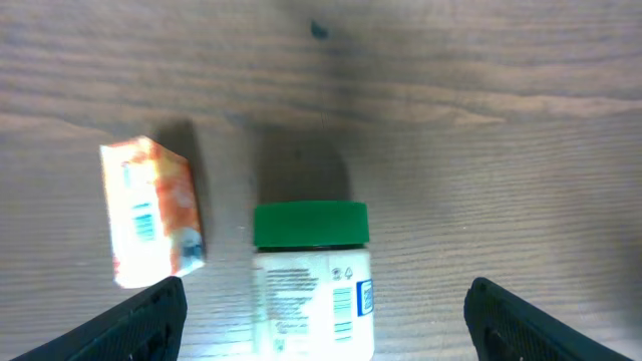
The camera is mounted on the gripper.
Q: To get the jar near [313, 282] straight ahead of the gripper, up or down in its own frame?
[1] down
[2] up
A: 1
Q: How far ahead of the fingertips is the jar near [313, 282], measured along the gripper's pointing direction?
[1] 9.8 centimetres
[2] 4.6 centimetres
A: 2
